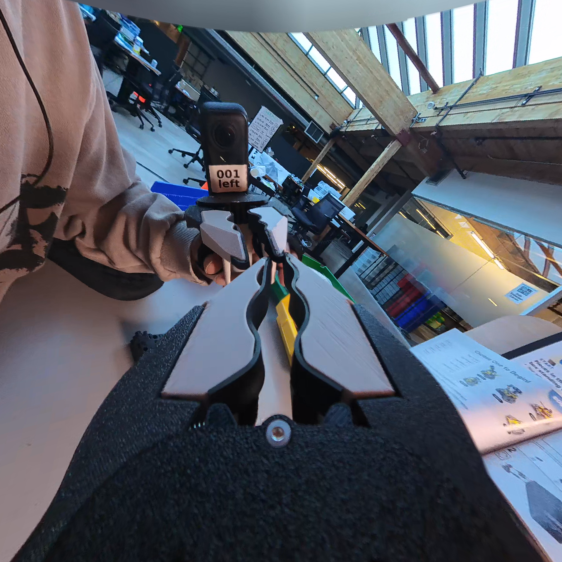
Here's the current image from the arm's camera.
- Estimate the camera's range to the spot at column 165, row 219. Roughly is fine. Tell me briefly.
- Roughly 30 cm.
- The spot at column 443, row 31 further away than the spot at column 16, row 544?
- yes
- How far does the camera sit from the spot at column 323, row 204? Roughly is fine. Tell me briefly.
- Roughly 414 cm from the viewpoint.
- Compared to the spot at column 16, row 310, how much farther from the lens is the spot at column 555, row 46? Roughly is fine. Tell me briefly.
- 292 cm farther.
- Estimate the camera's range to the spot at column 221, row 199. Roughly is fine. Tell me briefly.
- About 24 cm.
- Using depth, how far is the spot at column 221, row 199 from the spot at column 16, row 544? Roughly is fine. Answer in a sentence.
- The distance is about 29 cm.
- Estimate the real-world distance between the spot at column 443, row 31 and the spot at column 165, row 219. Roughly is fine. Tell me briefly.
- 702 cm or so.
